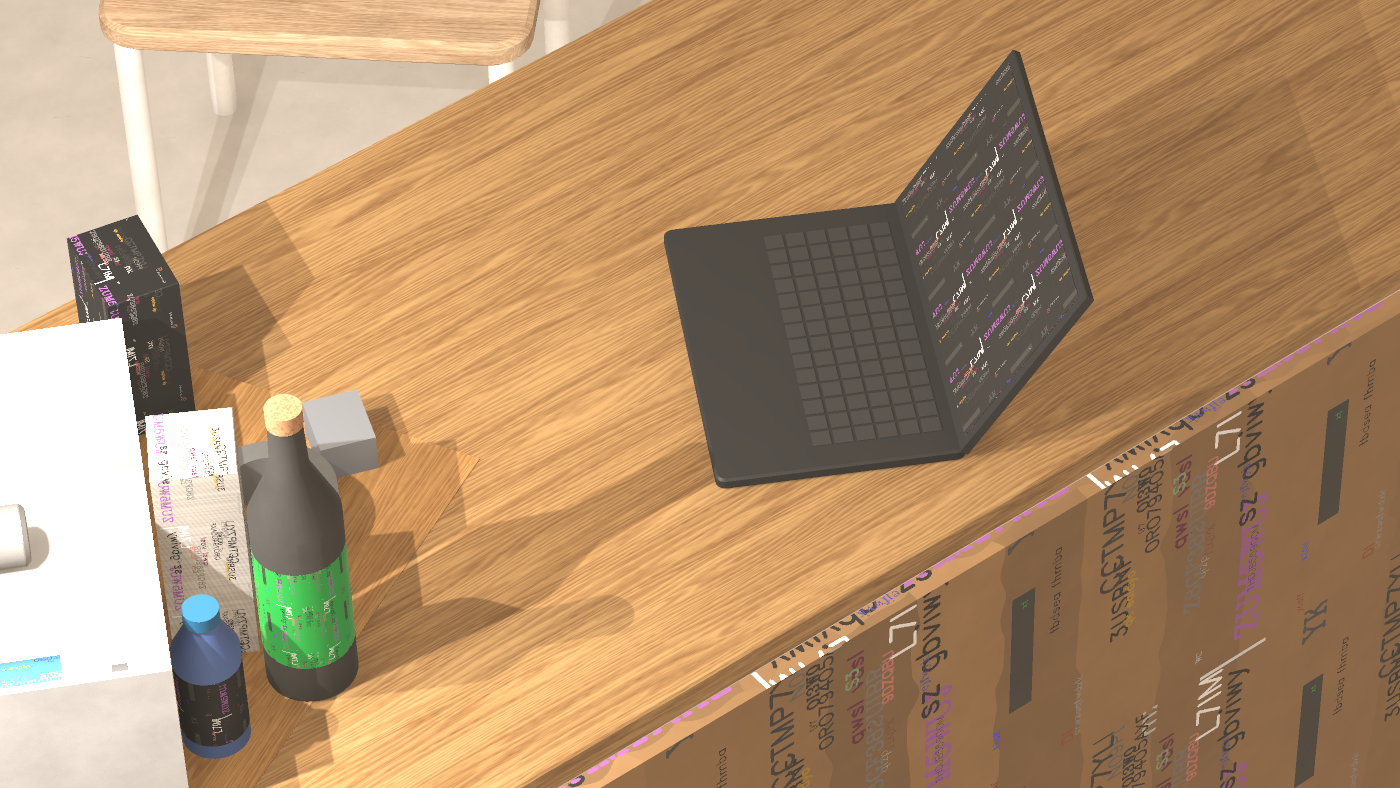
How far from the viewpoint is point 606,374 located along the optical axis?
4448mm

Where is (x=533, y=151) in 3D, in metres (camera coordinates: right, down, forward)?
(-0.150, -0.219, 4.653)

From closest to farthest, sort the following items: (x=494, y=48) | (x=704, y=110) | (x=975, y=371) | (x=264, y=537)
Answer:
(x=264, y=537) < (x=975, y=371) < (x=704, y=110) < (x=494, y=48)

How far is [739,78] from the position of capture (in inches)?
185.72

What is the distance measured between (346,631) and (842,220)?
67.3 centimetres

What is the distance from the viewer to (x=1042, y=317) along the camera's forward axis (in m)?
4.302

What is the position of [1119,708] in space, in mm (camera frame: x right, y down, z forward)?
(357, 268, 4380)

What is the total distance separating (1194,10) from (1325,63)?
13.8 cm

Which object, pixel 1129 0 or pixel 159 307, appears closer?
pixel 159 307

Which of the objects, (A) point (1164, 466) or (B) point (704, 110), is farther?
(B) point (704, 110)

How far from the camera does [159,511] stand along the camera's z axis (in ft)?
13.444

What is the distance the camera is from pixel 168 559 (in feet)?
13.575

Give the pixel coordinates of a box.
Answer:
(202, 517)

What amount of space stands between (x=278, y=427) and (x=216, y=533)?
6.49 inches

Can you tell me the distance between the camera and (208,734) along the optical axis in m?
4.125

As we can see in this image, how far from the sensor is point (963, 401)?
4.375m

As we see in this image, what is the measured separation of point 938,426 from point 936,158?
283 millimetres

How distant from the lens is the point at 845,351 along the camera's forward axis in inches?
174.93
